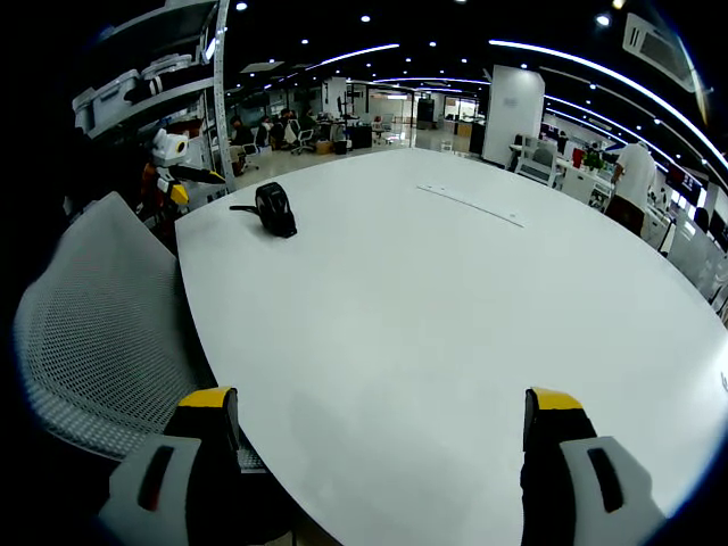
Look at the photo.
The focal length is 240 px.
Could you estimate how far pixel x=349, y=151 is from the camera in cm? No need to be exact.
438 cm
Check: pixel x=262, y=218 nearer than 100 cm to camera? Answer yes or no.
yes
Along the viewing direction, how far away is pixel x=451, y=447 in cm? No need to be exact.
16 cm
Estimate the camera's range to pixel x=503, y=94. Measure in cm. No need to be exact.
346 cm
